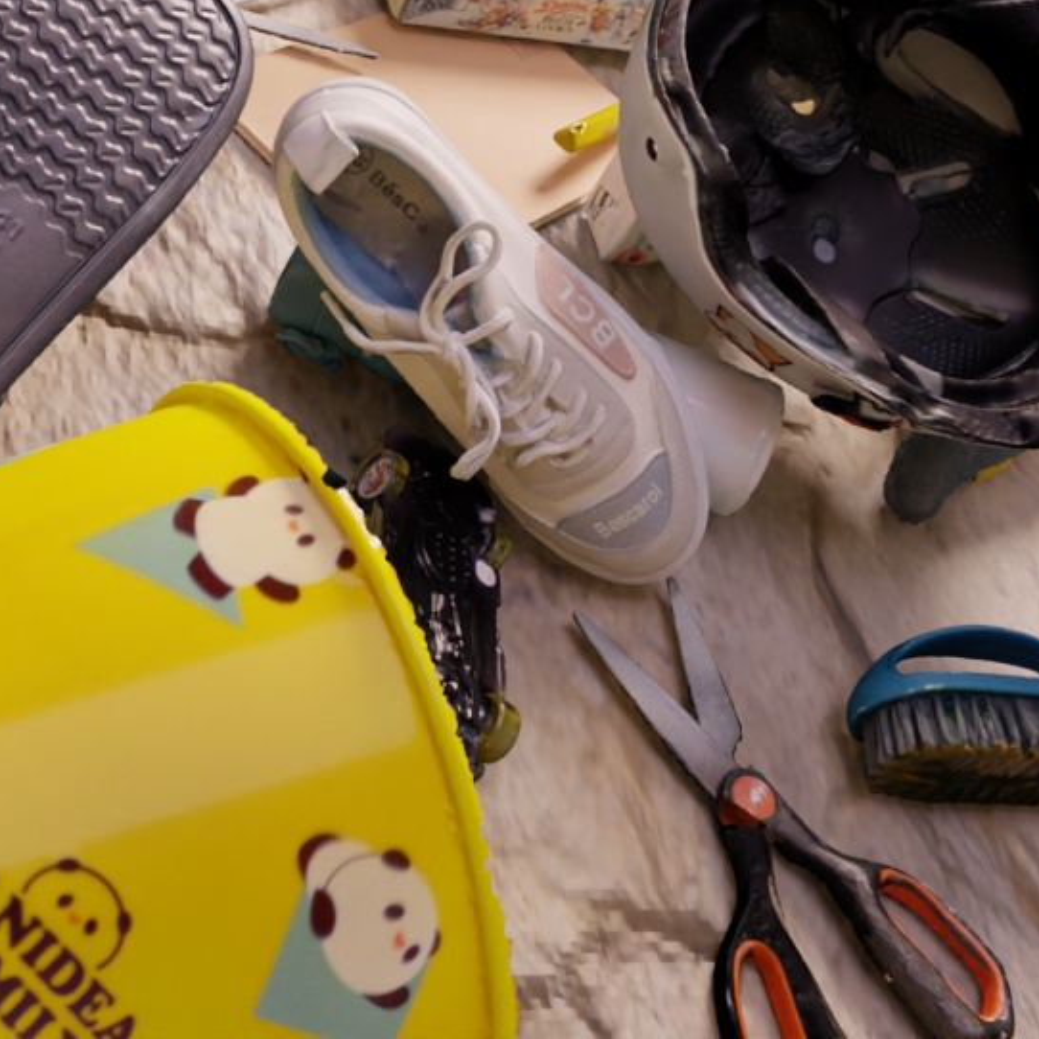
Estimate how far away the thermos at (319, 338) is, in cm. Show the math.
Opposite edges: (282, 269), (770, 455)
True span parallel to the image plane ≈ 22.4 cm
Span in pixels = √((770 - 282)² + (455 - 269)²) = 522 px
Focal length ≈ 1760 px
Distance from the camera = focal length · true span / span in pixels = 1760 · 22.4 / 522 = 75.5 cm
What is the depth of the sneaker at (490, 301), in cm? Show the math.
Opposite edges: (279, 125), (697, 546)
True span parallel to the image plane ≈ 22.7 cm
Span in pixels = √((697 - 279)² + (546 - 125)²) = 593 px
Distance from the camera = focal length · true span / span in pixels = 1760 · 22.7 / 593 = 67.4 cm
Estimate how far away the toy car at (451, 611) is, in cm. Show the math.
Opposite edges: (385, 436), (517, 740)
True span parallel to the image plane ≈ 12.4 cm
Span in pixels = √((517 - 385)² + (740 - 436)²) = 331 px
Distance from the camera = focal length · true span / span in pixels = 1760 · 12.4 / 331 = 65.9 cm
